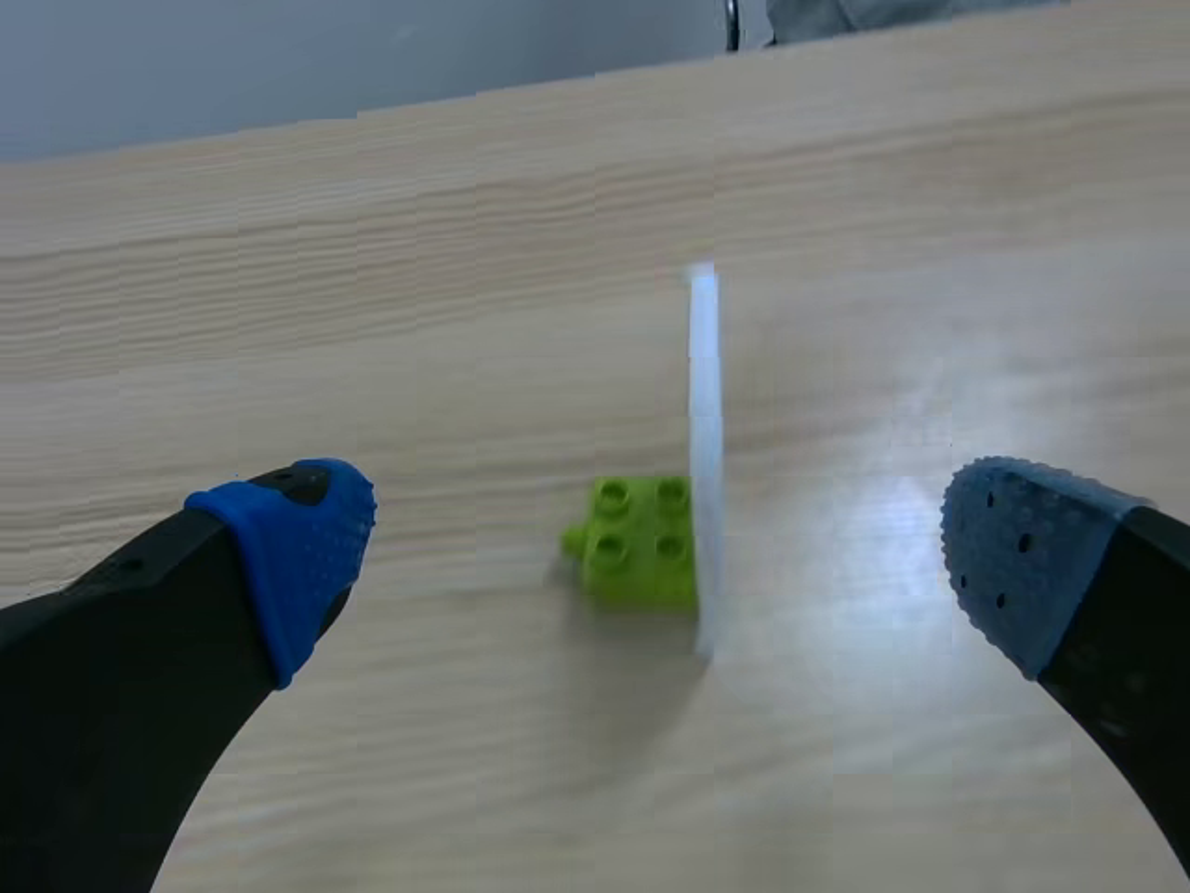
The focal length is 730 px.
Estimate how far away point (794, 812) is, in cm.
18.1
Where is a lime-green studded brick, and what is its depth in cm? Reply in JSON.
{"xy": [634, 544], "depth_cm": 20.4}
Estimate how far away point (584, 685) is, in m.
0.20
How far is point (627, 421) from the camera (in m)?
0.25
